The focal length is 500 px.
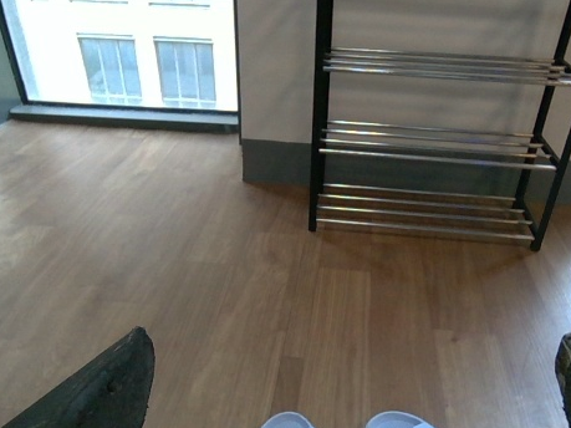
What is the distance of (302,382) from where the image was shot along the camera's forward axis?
72.2 cm

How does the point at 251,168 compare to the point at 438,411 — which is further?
the point at 251,168

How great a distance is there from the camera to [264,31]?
113.2 cm

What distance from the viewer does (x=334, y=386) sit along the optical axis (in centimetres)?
71.5

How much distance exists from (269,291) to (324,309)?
108 millimetres

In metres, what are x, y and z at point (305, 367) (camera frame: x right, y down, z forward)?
(0.031, 0.234, 0.745)

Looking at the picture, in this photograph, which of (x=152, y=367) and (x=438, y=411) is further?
(x=438, y=411)

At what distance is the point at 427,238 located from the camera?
1.051 metres

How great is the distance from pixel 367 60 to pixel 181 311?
2.123ft

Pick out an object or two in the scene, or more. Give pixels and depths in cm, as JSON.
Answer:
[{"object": "shoe rack", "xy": [443, 66], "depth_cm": 105.2}]

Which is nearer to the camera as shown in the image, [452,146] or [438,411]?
[438,411]

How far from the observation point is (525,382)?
712 mm

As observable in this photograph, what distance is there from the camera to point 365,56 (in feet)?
3.522

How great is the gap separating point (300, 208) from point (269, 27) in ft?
1.341

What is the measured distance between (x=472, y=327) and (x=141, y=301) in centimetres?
57.5

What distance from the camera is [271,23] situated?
111.9cm

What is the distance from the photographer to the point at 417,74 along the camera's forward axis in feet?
3.246

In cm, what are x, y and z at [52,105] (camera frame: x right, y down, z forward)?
(-82.4, -38.4, 181.1)
